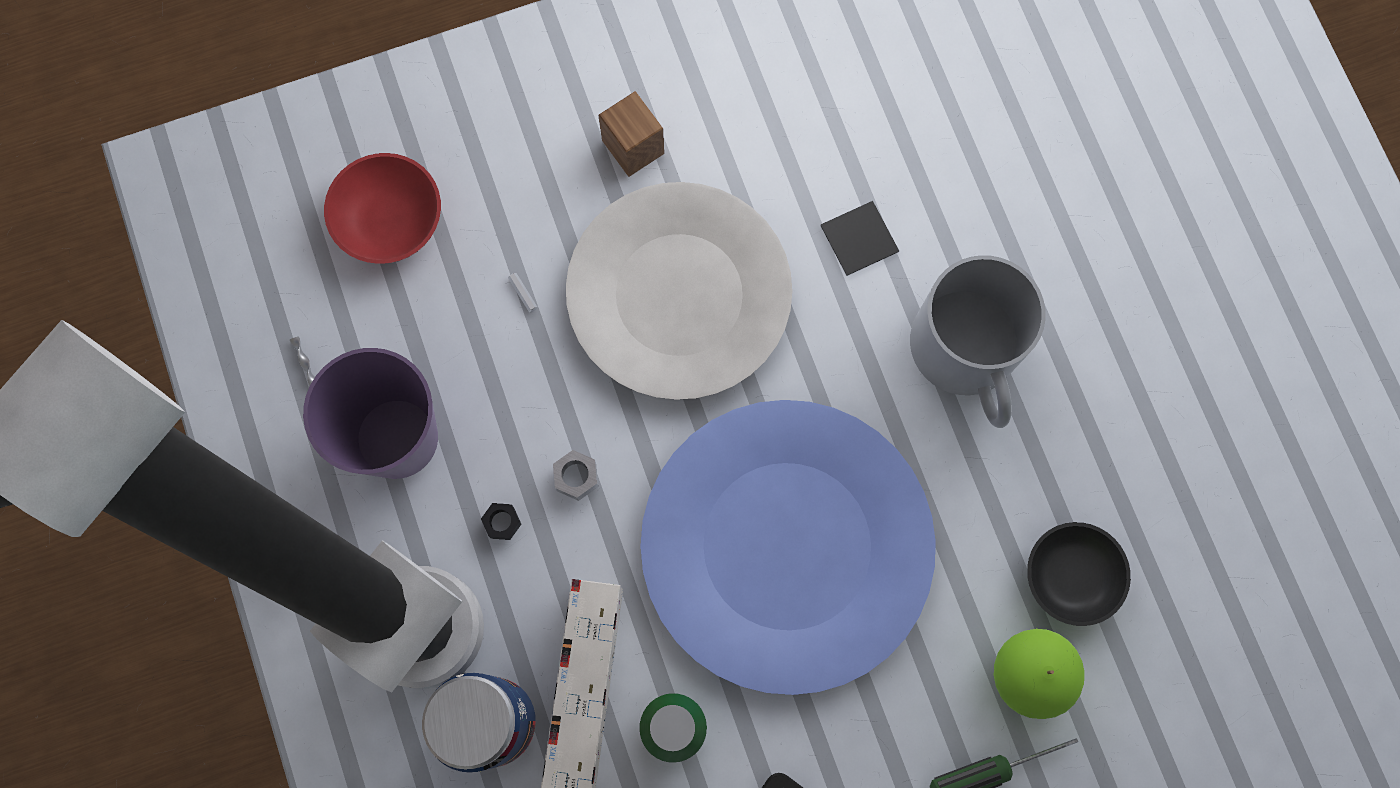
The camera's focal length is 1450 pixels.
In this image, the depth of the block at pixel (x=631, y=133) is roughly 1120 millimetres.
Measured point to point, the plate at pixel (x=679, y=290) and the nut at pixel (x=492, y=513) are 228 millimetres apart.
The plate at pixel (x=679, y=290) is at a depth of 1145 millimetres.
From the lens, the nut at pixel (x=492, y=513) is about 1096 millimetres away.
From where the picture was taken, the spot at pixel (x=15, y=358) is about 1907 millimetres away.
Along the viewing axis, the spot at pixel (x=135, y=629) lies beyond the spot at pixel (x=1067, y=532) by 736 millimetres.
